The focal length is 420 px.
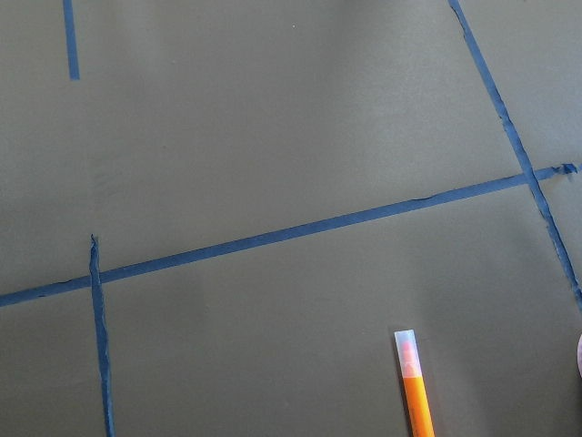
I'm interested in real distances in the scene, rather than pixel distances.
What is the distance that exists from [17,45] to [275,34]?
0.882 feet

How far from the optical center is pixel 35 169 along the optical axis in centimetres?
40.0

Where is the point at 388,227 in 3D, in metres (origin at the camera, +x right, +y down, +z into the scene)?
(0.087, 0.006, 0.378)

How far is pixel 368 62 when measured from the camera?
424 millimetres

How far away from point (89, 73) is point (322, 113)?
239 millimetres

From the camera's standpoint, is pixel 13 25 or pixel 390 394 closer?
pixel 390 394

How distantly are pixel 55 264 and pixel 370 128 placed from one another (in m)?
0.314

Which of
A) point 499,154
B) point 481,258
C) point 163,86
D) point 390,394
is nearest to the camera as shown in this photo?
point 390,394

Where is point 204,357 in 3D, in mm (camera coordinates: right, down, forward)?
(-72, 113, 351)

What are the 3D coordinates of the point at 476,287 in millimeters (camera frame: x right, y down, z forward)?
(158, 57, 362)

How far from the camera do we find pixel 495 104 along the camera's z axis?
40.9 centimetres

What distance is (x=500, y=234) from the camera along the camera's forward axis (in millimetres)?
374

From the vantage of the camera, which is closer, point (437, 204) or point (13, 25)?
point (437, 204)

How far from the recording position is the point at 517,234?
14.73 inches

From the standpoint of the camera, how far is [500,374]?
1.125 ft

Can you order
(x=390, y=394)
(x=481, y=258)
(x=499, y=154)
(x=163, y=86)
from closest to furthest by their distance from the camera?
1. (x=390, y=394)
2. (x=481, y=258)
3. (x=499, y=154)
4. (x=163, y=86)

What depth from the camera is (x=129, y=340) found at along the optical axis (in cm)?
35.6

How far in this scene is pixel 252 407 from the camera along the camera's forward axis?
0.340 meters

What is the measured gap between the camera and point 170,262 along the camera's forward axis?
14.70 inches

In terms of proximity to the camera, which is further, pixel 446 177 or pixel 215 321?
pixel 446 177

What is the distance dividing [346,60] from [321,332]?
26.6 centimetres

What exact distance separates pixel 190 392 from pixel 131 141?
235mm

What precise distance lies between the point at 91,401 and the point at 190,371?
8.3 cm
